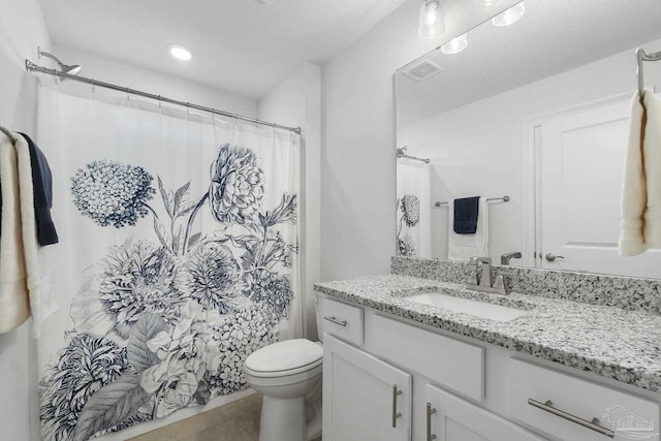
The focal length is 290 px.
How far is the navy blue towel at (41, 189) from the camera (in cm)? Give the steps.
Endpoints: (26, 134), (45, 246)
True size ≈ 38.5 cm
Size in pixels = √((45 - 26)² + (246 - 134)²) = 114 px
Distance from the camera = focal length · true size / size in pixels = 290 · 38.5 / 114 = 97.9 cm
